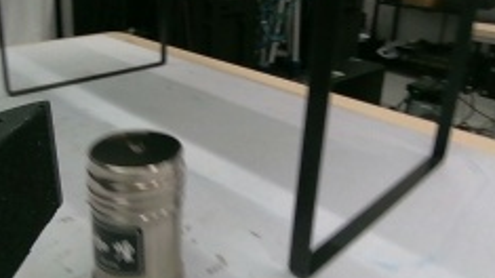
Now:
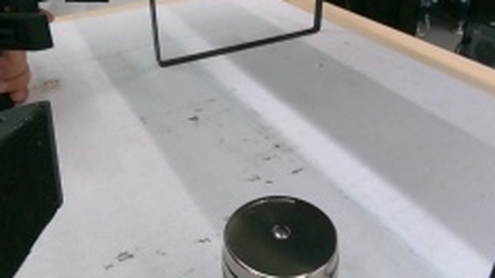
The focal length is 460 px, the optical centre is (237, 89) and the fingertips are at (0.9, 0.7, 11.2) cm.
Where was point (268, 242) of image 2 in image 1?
[127, 153]
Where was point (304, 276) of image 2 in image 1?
[157, 170]
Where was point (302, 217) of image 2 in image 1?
[153, 139]
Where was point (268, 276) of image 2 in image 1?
[127, 172]
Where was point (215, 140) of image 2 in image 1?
[72, 147]
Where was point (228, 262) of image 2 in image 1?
[92, 173]
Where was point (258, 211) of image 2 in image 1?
[116, 139]
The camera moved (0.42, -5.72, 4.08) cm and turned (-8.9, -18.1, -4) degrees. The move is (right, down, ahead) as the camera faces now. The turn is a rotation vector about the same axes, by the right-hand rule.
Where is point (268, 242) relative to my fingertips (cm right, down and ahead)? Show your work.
In image 1: (127, 153)
Lens distortion: small
Without the rotation = (127, 153) rotated by (8.9, 18.1, 4) degrees = (273, 77)
Shift in y = 77 − 242 = -165 px
Pixels from centre = 77 − 89 = -12 px
Depth = (focal length × move down − pixels from centre × move ahead) ÷ shift = (460 × (-5.72) − (-12) × 4.08) ÷ (-165) = (-2631.2 − (-48.96)) ÷ (-165) = -2582.24 ÷ (-165) = 15.6 cm
Right of the camera = (x − centre x) × depth ÷ focal length = (268 − 237) × 15.6 ÷ 460 = 1.1 cm
Down from the camera = (y − centre y) × depth ÷ focal length = (242 − 89) × 15.6 ÷ 460 = 5.2 cm
From the fingertips = (right, down, depth) − fingertips = (1.1, 5.2, 15.6) − (0.9, 0.7, 11.2) = (0.2, 4.5, 4.4) cm
Is that point where the fingertips would close? no
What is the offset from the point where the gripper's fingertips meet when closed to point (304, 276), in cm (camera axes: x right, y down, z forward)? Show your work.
In image 1: (157, 170)
Lens distortion: small
Without the rotation = (157, 170) rotated by (8.9, 18.1, 4) degrees = (301, 96)
Shift in y = 96 − 276 = -180 px
Pixels from centre = 96 − 89 = 7 px
Depth = (focal length × move down − pixels from centre × move ahead) ÷ shift = (460 × (-5.72) − 7 × 4.08) ÷ (-180) = (-2631.2 − 28.56) ÷ (-180) = -2659.76 ÷ (-180) = 14.8 cm
Right of the camera = (x − centre x) × depth ÷ focal length = (304 − 237) × 14.8 ÷ 460 = 2.2 cm
Down from the camera = (y − centre y) × depth ÷ focal length = (276 − 89) × 14.8 ÷ 460 = 6.0 cm
From the fingertips = (right, down, depth) − fingertips = (2.2, 6.0, 14.8) − (0.9, 0.7, 11.2) = (1.3, 5.3, 3.6) cm
Is that point where the fingertips would close? no
